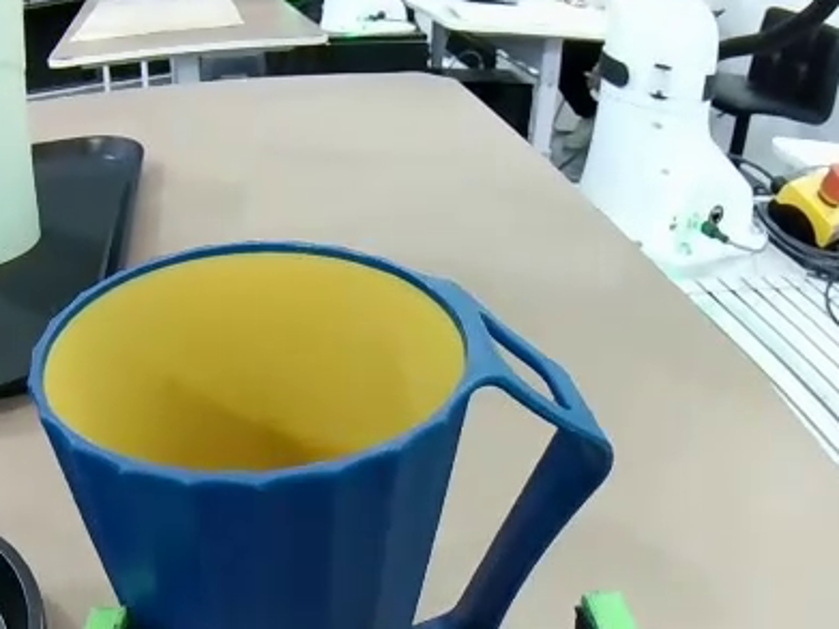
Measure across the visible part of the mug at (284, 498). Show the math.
True span ≈ 9.3 cm
Opposite edges: (110, 579), (561, 370)
Span in pixels = √((561 - 110)² + (579 - 370)²) = 497 px
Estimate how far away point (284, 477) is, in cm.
10.2
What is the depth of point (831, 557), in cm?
24.0
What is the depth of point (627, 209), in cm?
70.2
